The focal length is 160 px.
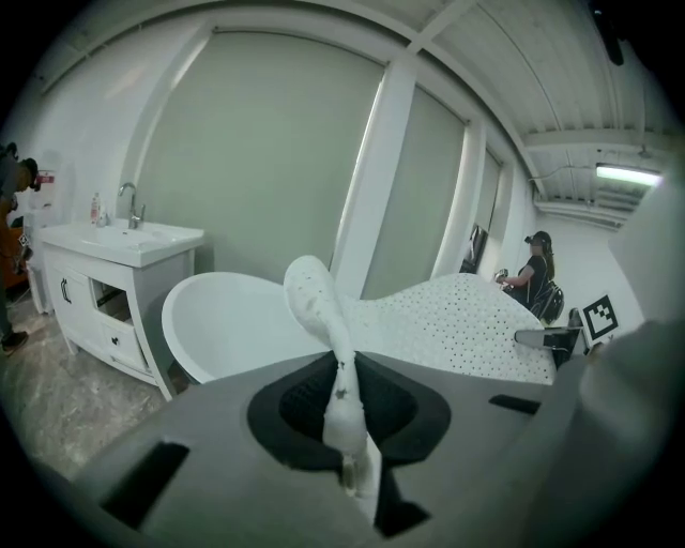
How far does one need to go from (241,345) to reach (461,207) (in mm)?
1915

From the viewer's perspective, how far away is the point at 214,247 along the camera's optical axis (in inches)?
34.12

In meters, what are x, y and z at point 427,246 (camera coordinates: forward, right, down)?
(1.351, 0.772, -0.236)

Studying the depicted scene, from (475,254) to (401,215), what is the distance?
55.28 inches

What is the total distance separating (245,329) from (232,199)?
76.0 centimetres

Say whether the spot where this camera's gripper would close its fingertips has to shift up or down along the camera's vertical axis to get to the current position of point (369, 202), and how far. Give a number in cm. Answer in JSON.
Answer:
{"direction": "up", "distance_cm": 48.3}

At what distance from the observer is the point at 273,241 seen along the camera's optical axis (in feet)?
3.190

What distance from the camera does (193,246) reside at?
0.641 m

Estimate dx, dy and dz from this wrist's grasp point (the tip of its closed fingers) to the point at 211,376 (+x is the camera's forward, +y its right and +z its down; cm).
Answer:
(14.5, -28.9, 17.0)

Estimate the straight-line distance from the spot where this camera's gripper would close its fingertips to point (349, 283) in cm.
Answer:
93.7

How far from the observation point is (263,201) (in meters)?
0.887

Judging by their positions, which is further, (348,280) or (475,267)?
(475,267)

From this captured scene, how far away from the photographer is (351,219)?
36.84 inches

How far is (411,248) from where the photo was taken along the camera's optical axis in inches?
51.34

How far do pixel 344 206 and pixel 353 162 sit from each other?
1.034 feet

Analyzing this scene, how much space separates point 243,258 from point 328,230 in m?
0.583

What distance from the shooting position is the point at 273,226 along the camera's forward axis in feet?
3.106

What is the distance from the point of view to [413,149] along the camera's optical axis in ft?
3.441

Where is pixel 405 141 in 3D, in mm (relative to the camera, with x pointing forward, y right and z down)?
(1012, 493, -1028)

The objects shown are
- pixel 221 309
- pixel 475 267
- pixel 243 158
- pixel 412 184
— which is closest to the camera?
pixel 221 309

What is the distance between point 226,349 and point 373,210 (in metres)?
1.057

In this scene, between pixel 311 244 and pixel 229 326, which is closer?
pixel 229 326

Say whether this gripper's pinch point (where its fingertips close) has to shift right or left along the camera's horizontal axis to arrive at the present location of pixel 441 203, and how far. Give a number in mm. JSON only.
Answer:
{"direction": "right", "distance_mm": 896}

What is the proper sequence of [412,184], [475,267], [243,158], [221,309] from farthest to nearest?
[475,267] > [412,184] > [243,158] > [221,309]

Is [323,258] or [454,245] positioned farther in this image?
[454,245]

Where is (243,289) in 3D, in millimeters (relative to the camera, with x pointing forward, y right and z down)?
(742, -499, 85)

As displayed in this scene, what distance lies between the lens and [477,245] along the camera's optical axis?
1.722 meters
